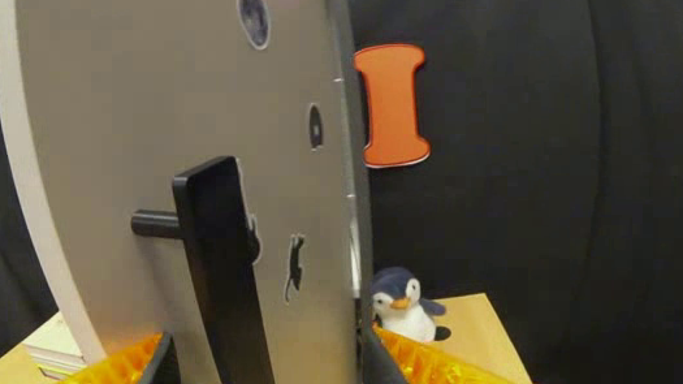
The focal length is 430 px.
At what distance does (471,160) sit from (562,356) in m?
0.786

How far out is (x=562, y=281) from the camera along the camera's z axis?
104.5 cm

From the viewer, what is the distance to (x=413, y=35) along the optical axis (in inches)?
35.09

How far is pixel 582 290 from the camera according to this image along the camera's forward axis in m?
1.025

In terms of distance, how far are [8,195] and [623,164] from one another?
1635mm

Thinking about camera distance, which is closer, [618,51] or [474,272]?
[618,51]

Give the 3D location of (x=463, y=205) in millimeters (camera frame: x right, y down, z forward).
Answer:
(297, 39, 1005)

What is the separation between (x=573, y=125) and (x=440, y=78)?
1.175ft

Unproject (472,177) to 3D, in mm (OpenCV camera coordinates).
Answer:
(314, -35, 983)

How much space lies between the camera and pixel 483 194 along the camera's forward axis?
0.993 meters

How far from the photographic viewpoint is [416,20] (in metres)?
0.879

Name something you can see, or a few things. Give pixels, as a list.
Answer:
- small penguin plush (403, 305)
- shoe cabinet door (126, 106)

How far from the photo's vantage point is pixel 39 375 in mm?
634

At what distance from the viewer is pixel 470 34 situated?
880 mm

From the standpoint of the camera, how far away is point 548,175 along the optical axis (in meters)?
0.961

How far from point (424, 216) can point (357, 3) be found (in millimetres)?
590
